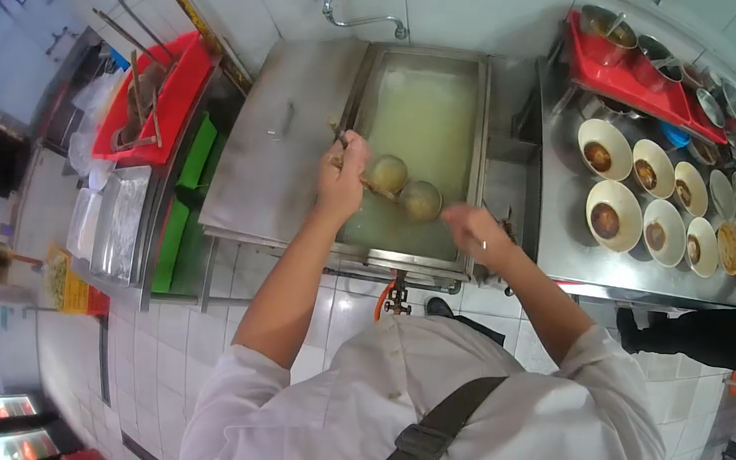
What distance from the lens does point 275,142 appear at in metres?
0.712

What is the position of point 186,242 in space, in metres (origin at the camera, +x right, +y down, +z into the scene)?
(-0.693, 0.038, 1.028)

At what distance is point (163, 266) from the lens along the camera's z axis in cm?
97.7

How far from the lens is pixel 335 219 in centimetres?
40.0

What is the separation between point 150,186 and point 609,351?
1.110 meters

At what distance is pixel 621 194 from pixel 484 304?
0.856 metres

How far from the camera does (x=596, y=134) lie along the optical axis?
1.769ft

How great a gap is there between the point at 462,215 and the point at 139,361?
2.178 m

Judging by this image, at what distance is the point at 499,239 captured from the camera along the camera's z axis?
1.495ft

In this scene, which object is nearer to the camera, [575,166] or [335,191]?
[335,191]

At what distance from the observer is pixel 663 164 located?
18.76 inches

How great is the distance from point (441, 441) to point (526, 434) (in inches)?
2.31

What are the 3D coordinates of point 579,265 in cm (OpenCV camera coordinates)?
(44.3, 7.0, 53.7)

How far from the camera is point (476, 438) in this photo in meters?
0.165

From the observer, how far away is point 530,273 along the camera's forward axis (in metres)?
0.415

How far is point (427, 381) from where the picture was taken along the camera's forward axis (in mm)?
266

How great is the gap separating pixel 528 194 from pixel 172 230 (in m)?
1.173

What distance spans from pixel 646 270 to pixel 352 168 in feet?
2.302

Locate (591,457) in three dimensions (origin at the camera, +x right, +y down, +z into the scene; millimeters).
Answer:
(151, 157, 126)
